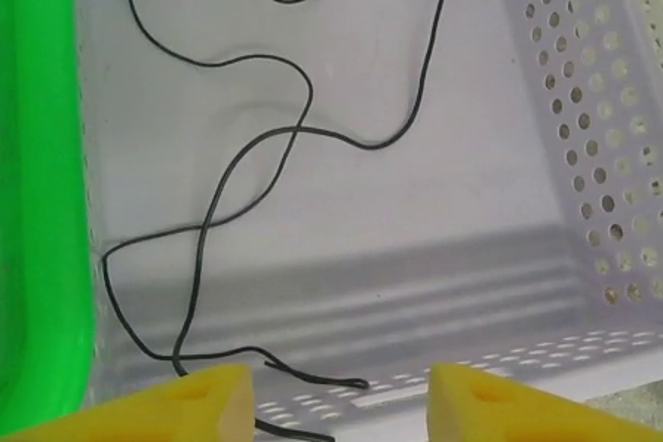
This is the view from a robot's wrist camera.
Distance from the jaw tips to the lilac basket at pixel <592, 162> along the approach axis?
203 millimetres
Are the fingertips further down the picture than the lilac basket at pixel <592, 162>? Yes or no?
yes
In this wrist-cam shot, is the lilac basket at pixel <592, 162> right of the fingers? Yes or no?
yes
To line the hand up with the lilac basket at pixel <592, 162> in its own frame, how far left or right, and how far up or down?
right: 129 millimetres, down: 49 millimetres
